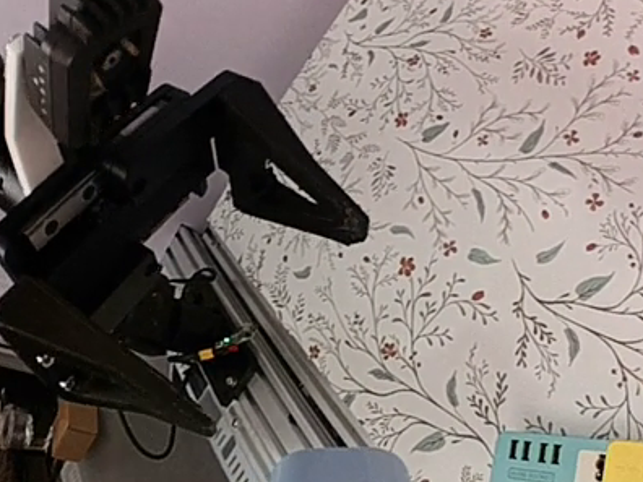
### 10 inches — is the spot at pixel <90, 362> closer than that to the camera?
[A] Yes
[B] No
[A]

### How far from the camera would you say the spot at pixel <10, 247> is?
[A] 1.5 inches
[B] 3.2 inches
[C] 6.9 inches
[C]

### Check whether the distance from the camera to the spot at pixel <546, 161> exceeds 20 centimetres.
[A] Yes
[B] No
[A]

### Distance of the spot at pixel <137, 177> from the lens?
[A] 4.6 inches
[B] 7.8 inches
[B]

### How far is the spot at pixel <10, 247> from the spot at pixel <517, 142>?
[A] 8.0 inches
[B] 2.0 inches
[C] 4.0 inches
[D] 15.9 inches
[D]

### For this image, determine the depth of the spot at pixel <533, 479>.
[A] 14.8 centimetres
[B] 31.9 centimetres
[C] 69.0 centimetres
[B]

